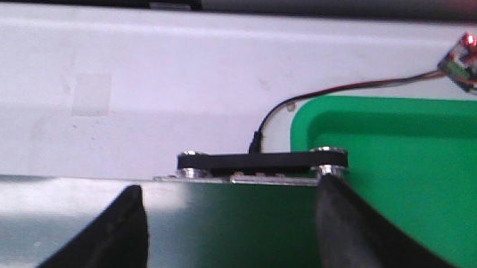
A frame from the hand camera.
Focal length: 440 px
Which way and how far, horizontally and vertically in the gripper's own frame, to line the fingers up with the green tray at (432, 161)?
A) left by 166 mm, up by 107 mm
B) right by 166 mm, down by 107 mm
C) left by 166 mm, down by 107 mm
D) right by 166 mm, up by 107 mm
B) right by 166 mm, down by 107 mm
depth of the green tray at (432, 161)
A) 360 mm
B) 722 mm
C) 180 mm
A) 360 mm
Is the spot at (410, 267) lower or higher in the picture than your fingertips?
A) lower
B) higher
A) lower
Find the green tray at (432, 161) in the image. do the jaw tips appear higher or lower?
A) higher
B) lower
B) lower
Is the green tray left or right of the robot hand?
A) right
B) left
A) right
